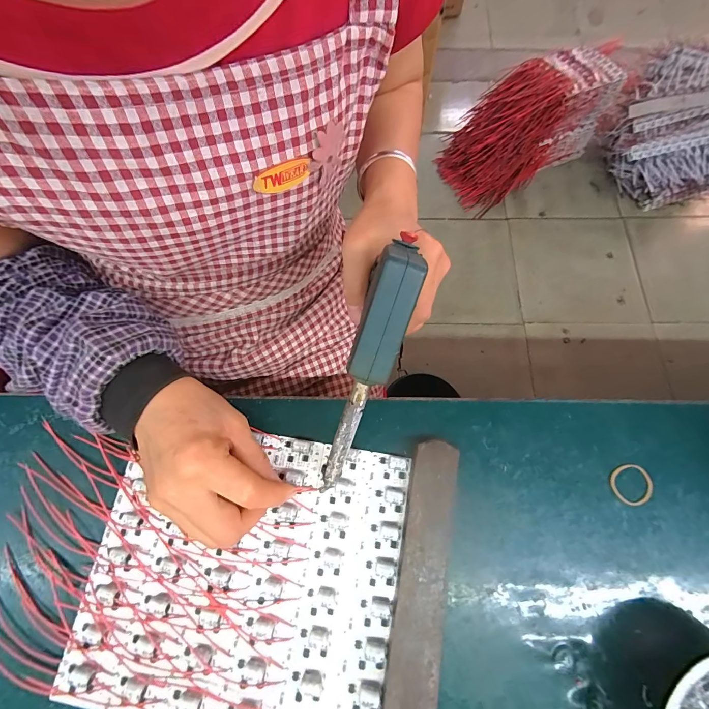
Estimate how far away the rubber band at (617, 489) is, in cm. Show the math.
Edge pixels: (608, 485), (654, 485)
Actual size ≈ 3.6 cm
Apparent size = 654 − 608 = 46 px
Focal length ≈ 340 px
Distance = focal length × actual size ÷ apparent size = 340 × 3.6 ÷ 46 = 26.6 cm
